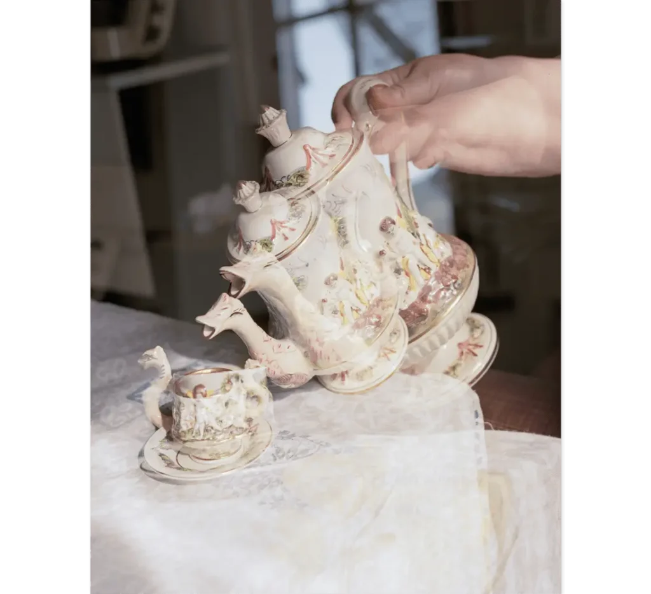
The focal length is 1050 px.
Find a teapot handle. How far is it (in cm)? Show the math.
Location: (369, 126)
Endpoints: (355, 82), (416, 212)
Size in pixels = sqrt((416 - 355)^2 + (212 - 82)^2) = 144 px
True size: about 13.2 cm
Depth = focal length * true size / size in pixels = 1050 * 13.2 / 144 = 96.2 cm
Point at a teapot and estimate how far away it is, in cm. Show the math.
Location: (340, 259)
Endpoints: (285, 110), (381, 379)
Size in pixels = sqrt((381 - 285)^2 + (379 - 110)^2) = 286 px
True size: about 25.7 cm
Depth = focal length * true size / size in pixels = 1050 * 25.7 / 286 = 94.4 cm
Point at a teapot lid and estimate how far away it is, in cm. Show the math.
Location: (302, 152)
Endpoints: (267, 151), (352, 156)
Size in pixels = sqrt((352 - 267)^2 + (156 - 151)^2) = 85 px
True size: about 7.6 cm
Depth = focal length * true size / size in pixels = 1050 * 7.6 / 85 = 93.9 cm
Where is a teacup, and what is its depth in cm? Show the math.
Location: (206, 405)
Endpoints: (145, 390), (259, 416)
Size in pixels = sqrt((259 - 145)^2 + (416 - 390)^2) = 117 px
True size: about 10.2 cm
Depth = focal length * true size / size in pixels = 1050 * 10.2 / 117 = 91.5 cm
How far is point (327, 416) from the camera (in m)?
0.966
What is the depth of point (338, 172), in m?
0.937
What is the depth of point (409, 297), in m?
0.970
